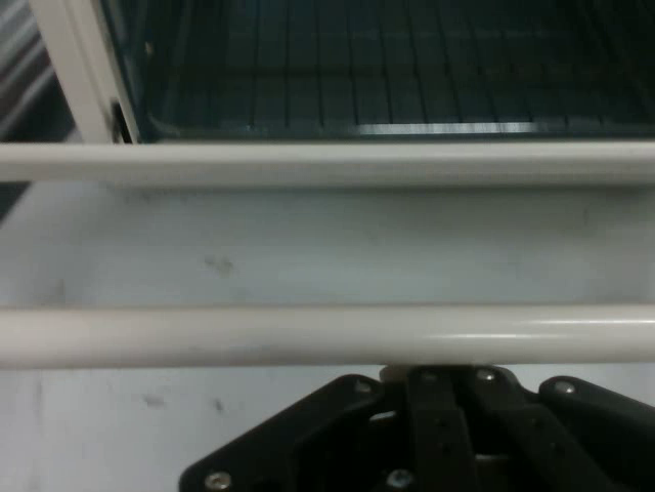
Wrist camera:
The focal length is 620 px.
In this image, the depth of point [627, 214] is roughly 17.1 inches.
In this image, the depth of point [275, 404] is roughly 13.8 inches.
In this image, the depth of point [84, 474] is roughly 13.0 inches.
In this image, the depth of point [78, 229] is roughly 16.7 inches.
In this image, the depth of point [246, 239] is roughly 16.5 inches.
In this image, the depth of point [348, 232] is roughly 16.7 inches.
